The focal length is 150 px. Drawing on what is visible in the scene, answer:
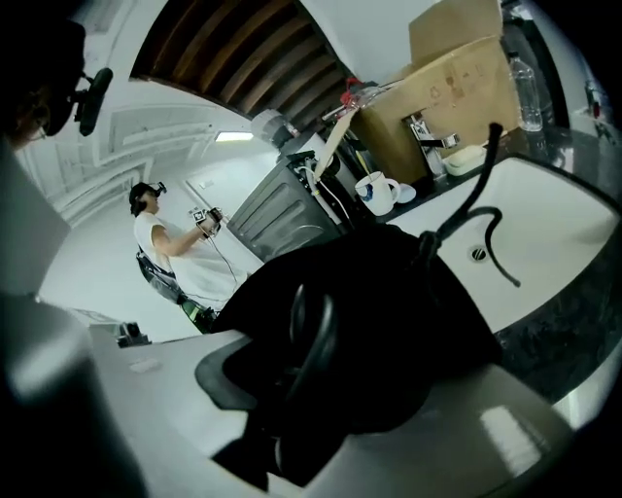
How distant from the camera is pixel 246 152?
3169 millimetres

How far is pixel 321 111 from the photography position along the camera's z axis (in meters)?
1.686

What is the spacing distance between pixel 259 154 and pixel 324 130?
8.130 ft

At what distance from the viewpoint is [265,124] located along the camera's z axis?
1218 mm

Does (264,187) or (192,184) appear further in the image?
(192,184)

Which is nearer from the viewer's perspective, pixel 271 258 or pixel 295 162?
pixel 295 162

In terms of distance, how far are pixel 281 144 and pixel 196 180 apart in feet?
5.653

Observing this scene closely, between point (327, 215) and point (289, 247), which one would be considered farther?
point (289, 247)

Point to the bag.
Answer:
[398,291]

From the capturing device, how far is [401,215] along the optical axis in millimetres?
319

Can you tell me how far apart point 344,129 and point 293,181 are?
0.287m

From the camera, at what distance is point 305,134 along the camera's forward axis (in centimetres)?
119.5

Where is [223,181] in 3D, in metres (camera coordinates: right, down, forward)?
(-1.632, -1.234, 2.379)

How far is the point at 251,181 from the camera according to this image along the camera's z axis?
2961mm

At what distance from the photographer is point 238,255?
213.7 cm

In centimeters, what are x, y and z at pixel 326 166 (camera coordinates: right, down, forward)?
(4.3, -21.7, 36.5)

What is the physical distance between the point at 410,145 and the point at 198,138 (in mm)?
2830

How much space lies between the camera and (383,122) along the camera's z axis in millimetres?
274
